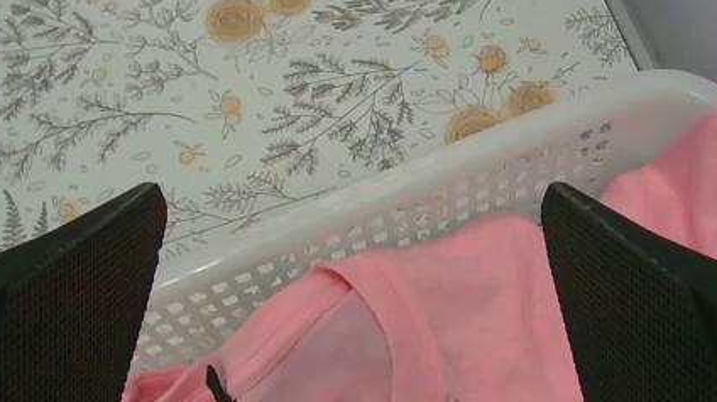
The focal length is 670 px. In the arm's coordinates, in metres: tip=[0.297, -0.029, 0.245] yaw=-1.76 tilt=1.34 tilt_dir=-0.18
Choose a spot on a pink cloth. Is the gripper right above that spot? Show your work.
Pink cloth: at (403, 382)
Going straight down, the gripper lands at: (377, 311)
Gap right in the picture ≈ 0.009 m
Gap up in the picture ≈ -0.027 m
Picture right, in the arm's axes = (cos(yaw), sin(yaw)) = (cos(-1.76), sin(-1.76)) = (-0.188, -0.982)
Picture up, in the arm's axes = (-sin(yaw), cos(yaw)) = (0.982, -0.188)
Move = gap right · picture right + gap up · picture up = 0.009 · (-0.188, -0.982) + (-0.027) · (0.982, -0.188) = (-0.028, -0.004) m
Target = tip + move = (0.297, -0.029) + (-0.028, -0.004) = (0.269, -0.033) m
Distance to move = √((-0.028)² + (-0.004)²) = 0.028 m
Lined up (within 0.02 m)? 0.028 ≥ 0.02, so no
